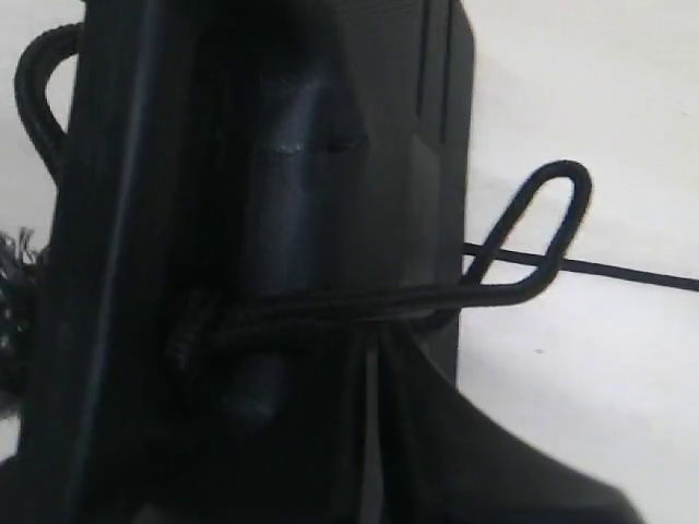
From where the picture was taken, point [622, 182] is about 30.2 cm away.
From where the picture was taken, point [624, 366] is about 29.4 cm away.
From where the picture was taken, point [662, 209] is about 29.9 cm away.
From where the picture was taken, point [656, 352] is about 29.3 cm away.
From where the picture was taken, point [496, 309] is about 30.3 cm away.
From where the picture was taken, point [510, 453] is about 6.6 cm away.
